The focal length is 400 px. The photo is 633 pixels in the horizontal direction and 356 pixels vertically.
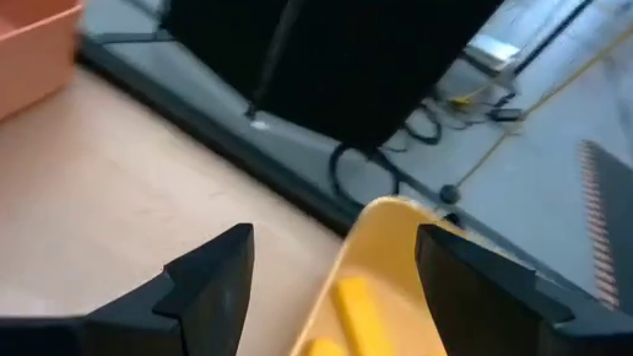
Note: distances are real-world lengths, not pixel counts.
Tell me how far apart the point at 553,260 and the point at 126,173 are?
6.533ft

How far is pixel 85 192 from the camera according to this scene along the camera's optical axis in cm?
26.3

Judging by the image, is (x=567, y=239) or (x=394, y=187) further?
(x=567, y=239)

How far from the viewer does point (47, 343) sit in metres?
0.034

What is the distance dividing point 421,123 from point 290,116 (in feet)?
2.655

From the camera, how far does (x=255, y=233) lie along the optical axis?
11.82 inches

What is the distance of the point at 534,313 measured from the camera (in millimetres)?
63

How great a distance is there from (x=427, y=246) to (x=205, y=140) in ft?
0.857

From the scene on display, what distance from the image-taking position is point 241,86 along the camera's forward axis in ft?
5.010

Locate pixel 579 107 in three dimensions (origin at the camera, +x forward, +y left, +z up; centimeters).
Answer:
(309.4, -202.4, 54.5)

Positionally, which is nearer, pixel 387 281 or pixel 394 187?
pixel 387 281

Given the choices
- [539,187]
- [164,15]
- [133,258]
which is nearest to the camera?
[133,258]

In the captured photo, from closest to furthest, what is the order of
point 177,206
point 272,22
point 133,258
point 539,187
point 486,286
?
point 486,286 → point 133,258 → point 177,206 → point 272,22 → point 539,187

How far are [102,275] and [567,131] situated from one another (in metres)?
3.111

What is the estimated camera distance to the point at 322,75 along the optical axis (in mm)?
1404

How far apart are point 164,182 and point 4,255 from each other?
106 millimetres

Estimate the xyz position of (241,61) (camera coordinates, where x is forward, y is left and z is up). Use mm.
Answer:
(1457, 282, 432)

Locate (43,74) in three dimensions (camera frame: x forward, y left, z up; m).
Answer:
(0.261, 0.187, 0.071)

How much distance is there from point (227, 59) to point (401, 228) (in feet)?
4.434

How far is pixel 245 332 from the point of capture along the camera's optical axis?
25.5 centimetres

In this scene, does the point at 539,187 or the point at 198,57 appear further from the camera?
the point at 539,187

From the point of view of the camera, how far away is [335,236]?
1.080 ft

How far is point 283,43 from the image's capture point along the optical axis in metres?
1.326
